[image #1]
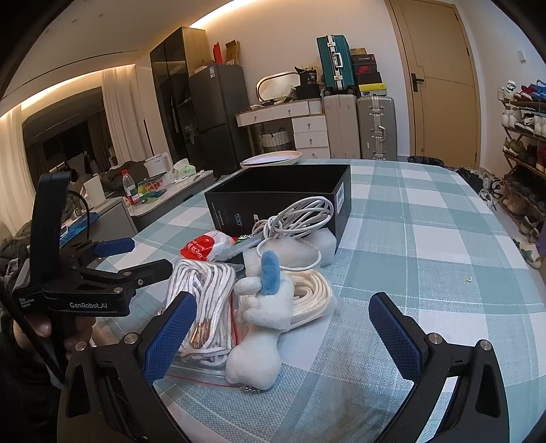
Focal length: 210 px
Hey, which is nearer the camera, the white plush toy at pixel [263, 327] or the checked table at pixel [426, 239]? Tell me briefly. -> The white plush toy sits closer.
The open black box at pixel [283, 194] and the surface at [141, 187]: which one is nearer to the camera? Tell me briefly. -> The open black box at pixel [283, 194] sits closer.
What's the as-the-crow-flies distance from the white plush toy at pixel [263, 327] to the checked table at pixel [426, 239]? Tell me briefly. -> 8.9 inches
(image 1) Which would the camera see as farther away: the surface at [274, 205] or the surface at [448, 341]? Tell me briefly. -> The surface at [274, 205] is the more distant one.
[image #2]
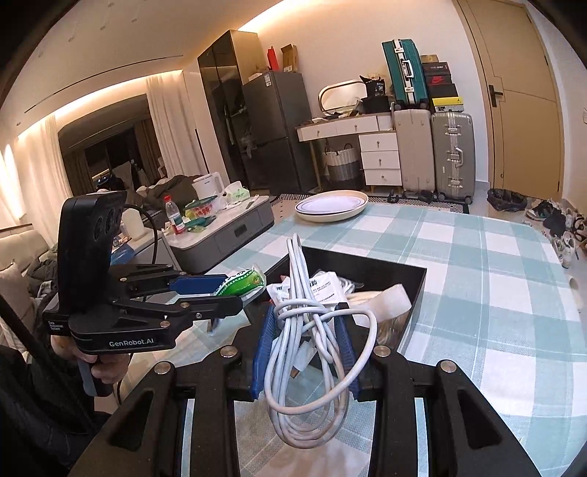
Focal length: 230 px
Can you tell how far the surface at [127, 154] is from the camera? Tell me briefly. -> Around 131.0 inches.
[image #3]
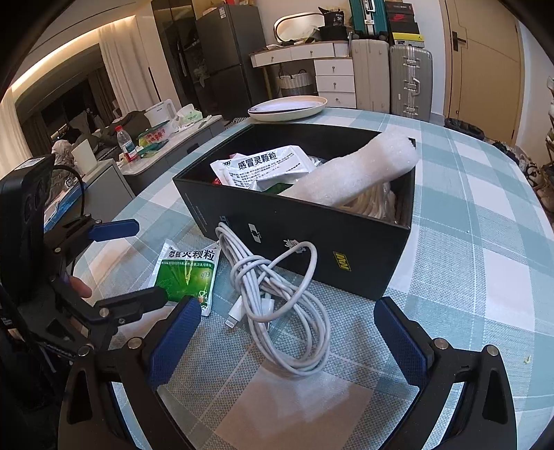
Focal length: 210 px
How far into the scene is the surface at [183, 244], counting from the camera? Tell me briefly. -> Estimated at 8.2 inches.
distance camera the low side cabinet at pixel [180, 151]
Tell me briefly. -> 32.6 inches or so.
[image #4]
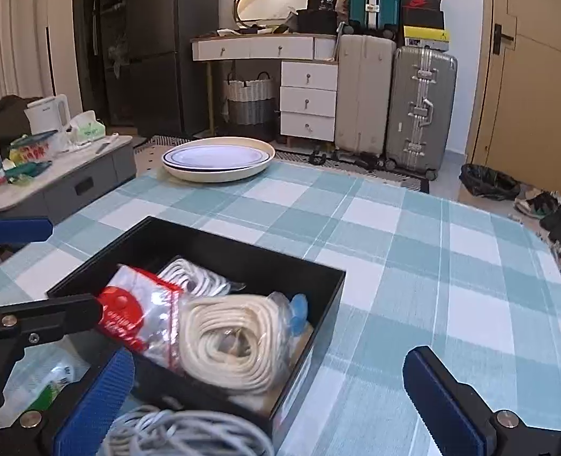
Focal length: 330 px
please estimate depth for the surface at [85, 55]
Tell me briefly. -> Approximately 91.8 inches.
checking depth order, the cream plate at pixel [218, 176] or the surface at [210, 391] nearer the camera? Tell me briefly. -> The surface at [210, 391], by the look of it.
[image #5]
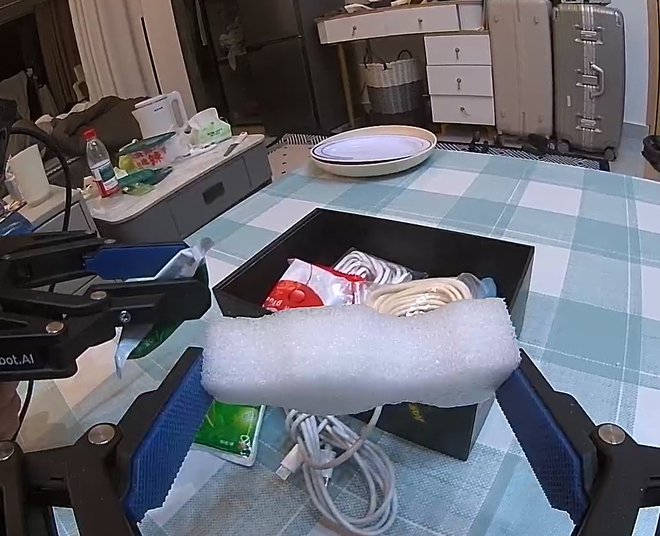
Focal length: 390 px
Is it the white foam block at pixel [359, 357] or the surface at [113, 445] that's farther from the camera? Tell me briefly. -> The white foam block at pixel [359, 357] is farther.
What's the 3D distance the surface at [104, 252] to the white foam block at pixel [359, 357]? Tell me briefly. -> approx 6.1 inches
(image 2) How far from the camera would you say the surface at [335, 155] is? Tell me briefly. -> About 76.2 inches.
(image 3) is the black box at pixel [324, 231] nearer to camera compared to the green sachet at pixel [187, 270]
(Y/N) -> Y
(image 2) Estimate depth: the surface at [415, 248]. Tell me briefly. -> 14.8 inches from the camera.
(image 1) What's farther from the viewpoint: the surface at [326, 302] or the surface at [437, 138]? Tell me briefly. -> The surface at [437, 138], by depth.
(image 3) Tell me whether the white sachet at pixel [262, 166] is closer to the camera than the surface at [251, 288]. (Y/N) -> N
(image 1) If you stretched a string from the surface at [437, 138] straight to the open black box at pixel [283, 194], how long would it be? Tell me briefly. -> Somewhere around 96.9 inches.
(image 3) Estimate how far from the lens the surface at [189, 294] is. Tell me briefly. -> Its depth is about 6.1 inches.
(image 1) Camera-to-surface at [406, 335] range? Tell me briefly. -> 2.6 inches from the camera.
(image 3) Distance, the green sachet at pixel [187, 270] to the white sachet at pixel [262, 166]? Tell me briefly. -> I get 4.4 inches.
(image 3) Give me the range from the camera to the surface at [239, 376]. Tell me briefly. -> I'd estimate 4.6 inches.
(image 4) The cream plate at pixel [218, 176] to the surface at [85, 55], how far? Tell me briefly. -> Around 115.2 inches, point to point.
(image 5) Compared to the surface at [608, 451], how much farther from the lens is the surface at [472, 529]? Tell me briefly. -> 3.9 inches, approximately.
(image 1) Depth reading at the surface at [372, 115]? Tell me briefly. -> Roughly 58.4 inches from the viewpoint.
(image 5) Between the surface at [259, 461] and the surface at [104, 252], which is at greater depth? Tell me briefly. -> The surface at [259, 461] is deeper.
